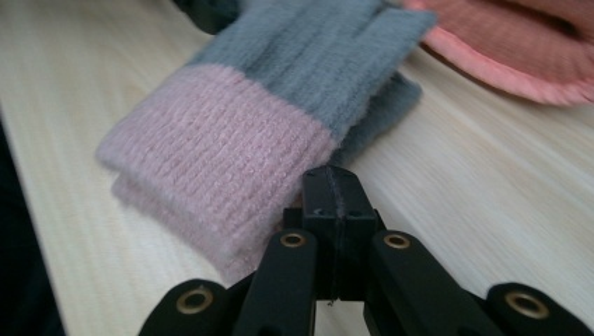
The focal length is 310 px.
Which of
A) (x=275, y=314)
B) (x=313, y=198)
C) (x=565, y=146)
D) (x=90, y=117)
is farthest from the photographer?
(x=90, y=117)

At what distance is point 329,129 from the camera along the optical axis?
0.095 meters

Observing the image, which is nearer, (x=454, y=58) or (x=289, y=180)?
(x=289, y=180)

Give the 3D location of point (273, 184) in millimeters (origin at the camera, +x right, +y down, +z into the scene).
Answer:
(-6, 5, 87)

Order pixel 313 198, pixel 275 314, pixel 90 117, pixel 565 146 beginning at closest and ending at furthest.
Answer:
pixel 275 314 < pixel 313 198 < pixel 565 146 < pixel 90 117

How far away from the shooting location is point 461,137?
133 millimetres

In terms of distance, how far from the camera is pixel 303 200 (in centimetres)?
8.0

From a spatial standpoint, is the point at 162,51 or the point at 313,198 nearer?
the point at 313,198

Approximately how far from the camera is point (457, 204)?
0.122 meters

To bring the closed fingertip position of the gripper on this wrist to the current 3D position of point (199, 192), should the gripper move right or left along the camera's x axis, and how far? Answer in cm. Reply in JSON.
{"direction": "left", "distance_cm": 3.8}

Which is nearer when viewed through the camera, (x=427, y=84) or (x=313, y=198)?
(x=313, y=198)

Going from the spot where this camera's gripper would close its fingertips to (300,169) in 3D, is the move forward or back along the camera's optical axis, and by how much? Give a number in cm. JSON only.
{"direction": "back", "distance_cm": 2.2}

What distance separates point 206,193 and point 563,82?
0.142 m

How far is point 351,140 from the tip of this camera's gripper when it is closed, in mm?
26

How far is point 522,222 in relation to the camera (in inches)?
4.59

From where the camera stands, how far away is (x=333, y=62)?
4.47 inches

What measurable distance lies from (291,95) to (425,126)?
7.0cm

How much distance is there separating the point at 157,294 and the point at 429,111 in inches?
5.62

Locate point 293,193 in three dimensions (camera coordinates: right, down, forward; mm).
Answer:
(-1, 8, 89)

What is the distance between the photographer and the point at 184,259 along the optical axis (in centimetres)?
12.9

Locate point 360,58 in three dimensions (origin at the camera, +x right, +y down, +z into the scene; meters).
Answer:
(0.024, -0.041, 0.113)

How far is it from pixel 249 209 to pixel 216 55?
0.075m

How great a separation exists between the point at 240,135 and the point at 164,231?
61 millimetres

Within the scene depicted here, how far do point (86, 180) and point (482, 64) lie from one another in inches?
7.71

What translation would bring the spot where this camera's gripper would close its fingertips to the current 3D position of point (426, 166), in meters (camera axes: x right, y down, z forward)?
(0.047, -0.007, 0.018)

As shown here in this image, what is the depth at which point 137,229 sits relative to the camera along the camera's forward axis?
0.451ft

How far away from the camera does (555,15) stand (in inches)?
4.44
